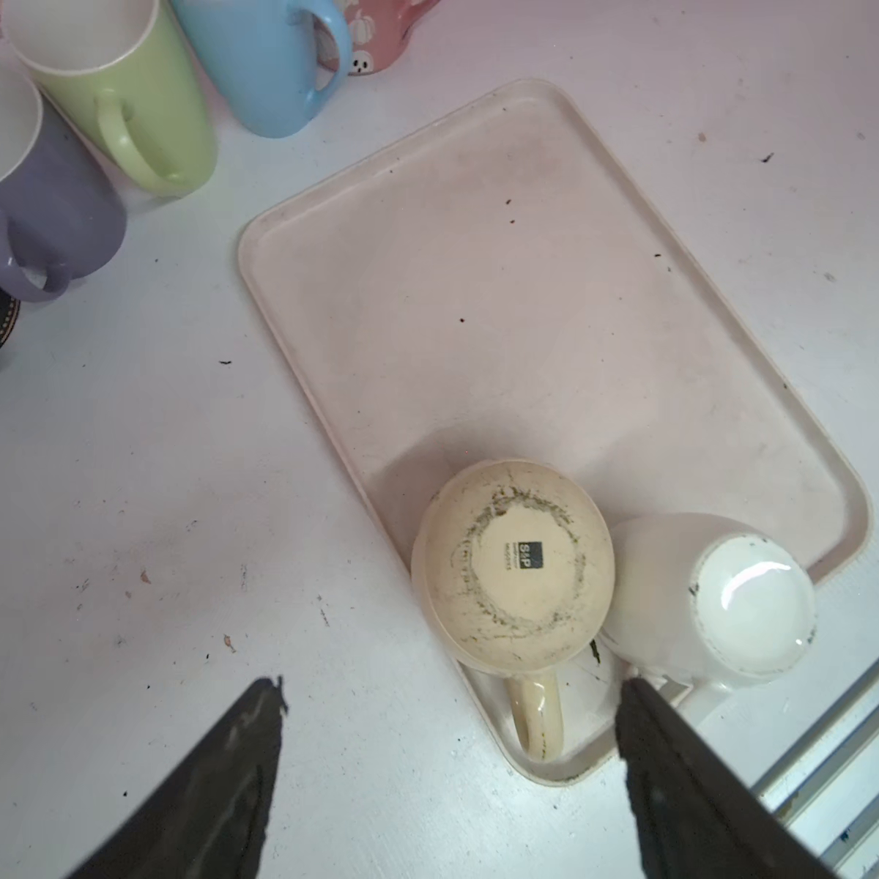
Sideways move to line up with the cream mug at pixel (509, 562), please.
right 2.8cm
Sideways move to line up with the white mug at pixel (731, 601), please.
right 11.6cm
Sideways move to line up with the tray at pixel (502, 305), please.
right 4.1cm
How far ahead of the fingertips, along the approach axis, is the tray at pixel (502, 305)?
27.7cm
how much further forward from the gripper tips to the white mug at pixel (731, 601)
8.7cm
How far in front of the end effector tip, along its axis, is the cream mug at pixel (509, 562)?
10.6cm
